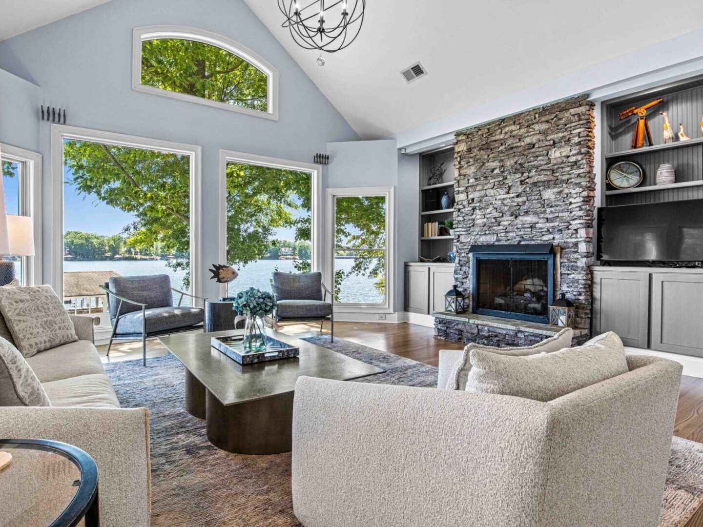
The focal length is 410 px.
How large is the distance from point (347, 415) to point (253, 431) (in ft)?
3.37

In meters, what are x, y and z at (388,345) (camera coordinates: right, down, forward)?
(0.41, 0.92, 4.64)

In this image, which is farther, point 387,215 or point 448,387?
point 387,215

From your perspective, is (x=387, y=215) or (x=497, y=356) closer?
(x=497, y=356)

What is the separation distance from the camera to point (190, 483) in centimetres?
181

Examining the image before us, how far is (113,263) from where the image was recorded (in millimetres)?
4554

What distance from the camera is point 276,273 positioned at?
5110 millimetres

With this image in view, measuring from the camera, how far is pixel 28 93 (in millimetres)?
3866

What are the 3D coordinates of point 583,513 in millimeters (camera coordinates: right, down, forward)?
(570, 615, 1039)

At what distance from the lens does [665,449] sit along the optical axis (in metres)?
1.39

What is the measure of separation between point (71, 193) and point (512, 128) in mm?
4951

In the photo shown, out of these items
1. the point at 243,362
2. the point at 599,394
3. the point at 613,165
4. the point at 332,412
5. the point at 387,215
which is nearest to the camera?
the point at 599,394

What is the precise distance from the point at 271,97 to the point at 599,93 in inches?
154

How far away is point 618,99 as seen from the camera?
429cm

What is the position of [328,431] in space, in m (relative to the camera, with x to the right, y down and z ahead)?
(-0.08, 0.55, 1.35)

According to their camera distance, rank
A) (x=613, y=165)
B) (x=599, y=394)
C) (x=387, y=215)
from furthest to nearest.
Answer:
(x=387, y=215) > (x=613, y=165) > (x=599, y=394)

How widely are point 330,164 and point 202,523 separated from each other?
17.5ft

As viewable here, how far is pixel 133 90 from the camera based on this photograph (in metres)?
4.54

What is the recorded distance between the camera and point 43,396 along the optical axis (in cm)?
132

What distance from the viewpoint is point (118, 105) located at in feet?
14.6

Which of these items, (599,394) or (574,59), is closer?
(599,394)

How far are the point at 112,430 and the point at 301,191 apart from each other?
5.19 metres

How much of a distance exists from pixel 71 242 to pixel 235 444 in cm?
345
